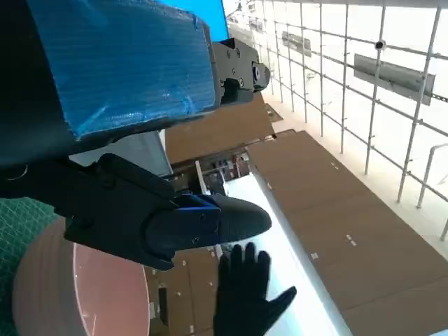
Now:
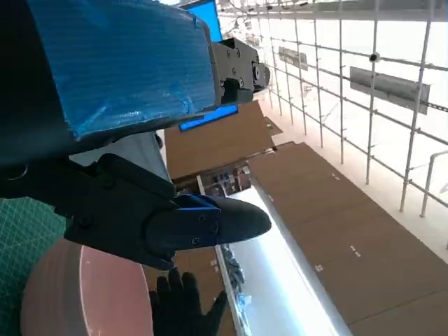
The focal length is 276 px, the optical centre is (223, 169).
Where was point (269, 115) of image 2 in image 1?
[270, 101]
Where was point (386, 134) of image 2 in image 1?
[387, 124]
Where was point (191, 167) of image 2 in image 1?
[190, 152]
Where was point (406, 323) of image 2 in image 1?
[397, 310]
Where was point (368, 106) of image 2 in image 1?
[371, 96]
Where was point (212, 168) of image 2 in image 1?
[211, 154]
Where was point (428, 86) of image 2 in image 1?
[433, 76]
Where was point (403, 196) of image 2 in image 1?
[401, 187]
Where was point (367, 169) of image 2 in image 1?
[366, 159]
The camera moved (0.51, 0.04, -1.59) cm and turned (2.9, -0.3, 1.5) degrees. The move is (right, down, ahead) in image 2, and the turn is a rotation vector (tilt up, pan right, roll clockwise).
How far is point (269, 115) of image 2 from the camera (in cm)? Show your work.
In image 1: (270, 101)
Lens distortion: small
Corrected for the turn = (270, 101) rotated by (-2.9, 0.3, -1.5) degrees = (269, 114)
Shift in y = 114 − 115 = -1 px, too small to triangulate
Depth ≈ 551.7 cm
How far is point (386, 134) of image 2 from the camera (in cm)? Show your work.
In image 1: (387, 124)
Lens distortion: small
Corrected for the turn = (387, 124) rotated by (-2.9, 0.3, -1.5) degrees = (387, 134)
Shift in x = 387 − 386 = 1 px, too small to triangulate
Depth ≈ 325.7 cm
